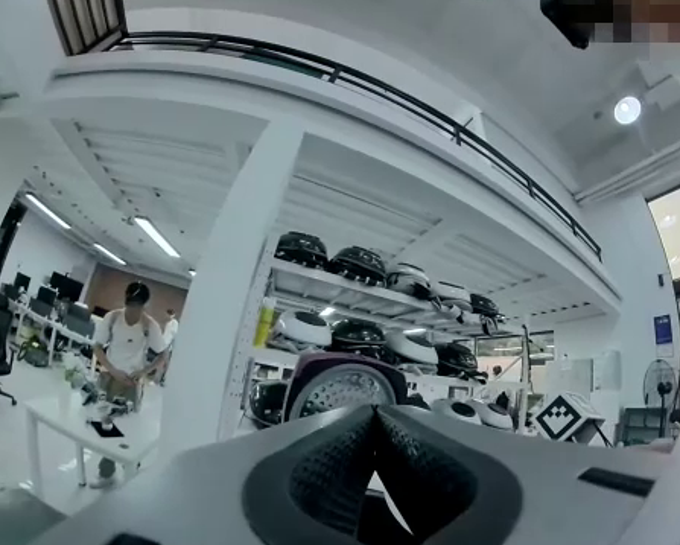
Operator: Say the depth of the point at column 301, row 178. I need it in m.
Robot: 2.06
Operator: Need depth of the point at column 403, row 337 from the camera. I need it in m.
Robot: 1.30
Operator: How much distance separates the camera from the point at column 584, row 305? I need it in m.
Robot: 2.92
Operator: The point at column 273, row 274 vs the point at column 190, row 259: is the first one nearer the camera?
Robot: yes
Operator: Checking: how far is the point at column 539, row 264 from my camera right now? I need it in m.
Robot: 1.95
